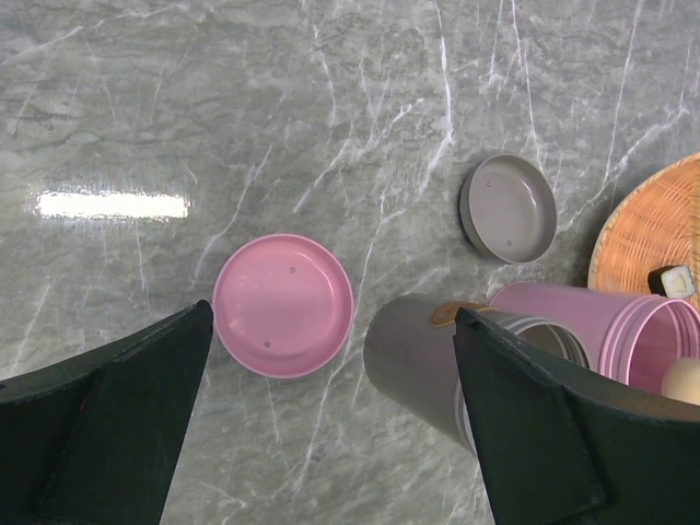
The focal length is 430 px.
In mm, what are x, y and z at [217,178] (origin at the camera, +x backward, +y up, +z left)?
(-337, 68, 104)

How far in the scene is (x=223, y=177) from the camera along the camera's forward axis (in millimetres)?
339

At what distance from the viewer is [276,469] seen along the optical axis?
1.212 feet

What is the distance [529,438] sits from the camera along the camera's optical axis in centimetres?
8.7

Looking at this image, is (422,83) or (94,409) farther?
(422,83)

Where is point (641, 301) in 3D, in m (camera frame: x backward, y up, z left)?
(-0.330, -0.028, -0.228)

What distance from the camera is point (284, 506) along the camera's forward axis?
1.229ft

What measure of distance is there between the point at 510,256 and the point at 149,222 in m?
0.337

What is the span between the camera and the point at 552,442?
7.7 cm

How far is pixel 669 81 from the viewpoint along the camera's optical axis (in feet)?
1.817

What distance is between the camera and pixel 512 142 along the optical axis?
0.453 meters

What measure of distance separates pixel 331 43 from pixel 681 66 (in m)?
0.500

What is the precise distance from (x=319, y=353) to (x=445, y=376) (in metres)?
0.111

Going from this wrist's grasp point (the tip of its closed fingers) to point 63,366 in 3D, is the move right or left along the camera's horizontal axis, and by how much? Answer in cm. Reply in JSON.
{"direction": "left", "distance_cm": 5.5}

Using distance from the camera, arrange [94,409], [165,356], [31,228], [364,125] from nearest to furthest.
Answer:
[94,409]
[165,356]
[31,228]
[364,125]

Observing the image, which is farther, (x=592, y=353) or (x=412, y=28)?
(x=412, y=28)

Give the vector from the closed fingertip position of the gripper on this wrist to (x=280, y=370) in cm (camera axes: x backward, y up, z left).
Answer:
(-18.5, -6.4, 4.7)

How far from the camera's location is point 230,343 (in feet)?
1.055

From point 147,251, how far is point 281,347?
12.7cm

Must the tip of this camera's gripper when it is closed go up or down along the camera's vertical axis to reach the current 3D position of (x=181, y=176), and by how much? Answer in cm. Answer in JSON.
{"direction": "up", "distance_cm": 8.5}

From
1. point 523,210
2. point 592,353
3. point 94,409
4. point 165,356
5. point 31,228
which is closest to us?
point 94,409

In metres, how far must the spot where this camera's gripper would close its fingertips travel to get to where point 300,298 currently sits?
0.212

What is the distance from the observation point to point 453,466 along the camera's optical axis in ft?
1.464

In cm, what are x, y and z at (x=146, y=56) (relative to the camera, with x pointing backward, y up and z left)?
(-31.2, 15.4, 14.9)

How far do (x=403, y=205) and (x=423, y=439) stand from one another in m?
0.234

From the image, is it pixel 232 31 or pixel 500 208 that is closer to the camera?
pixel 232 31

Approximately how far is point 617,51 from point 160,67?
1.693 ft
